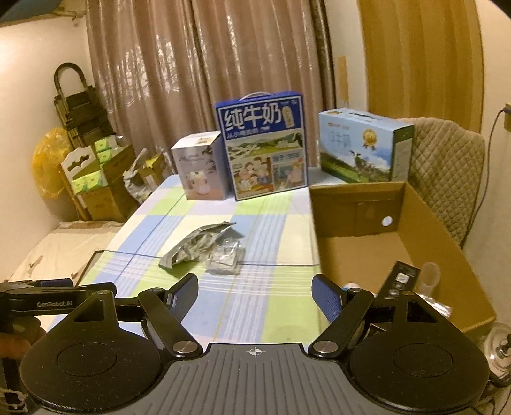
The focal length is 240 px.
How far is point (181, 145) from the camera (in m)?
0.652
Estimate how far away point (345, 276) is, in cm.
42.3
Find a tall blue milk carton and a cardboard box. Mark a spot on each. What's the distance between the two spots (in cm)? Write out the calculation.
Tall blue milk carton: at (261, 127), depth ≈ 59.0 cm
Cardboard box: at (362, 146), depth ≈ 58.2 cm
Offset across the image ≈ 27.8 cm
Depth offset = 59.0 - 58.2 = 0.8 cm
Distance = sqrt(offset across the image^2 + depth offset^2) = sqrt(27.8^2 + 0.8^2) = 27.8 cm
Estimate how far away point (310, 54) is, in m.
1.177
